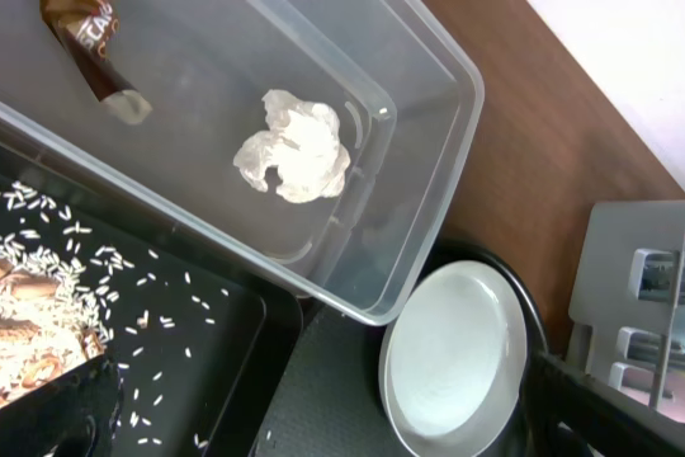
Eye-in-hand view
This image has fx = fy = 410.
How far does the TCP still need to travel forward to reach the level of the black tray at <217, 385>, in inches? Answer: 5.4 inches
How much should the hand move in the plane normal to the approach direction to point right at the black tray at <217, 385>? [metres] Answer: 0.074 metres to the left, 0.151 metres down
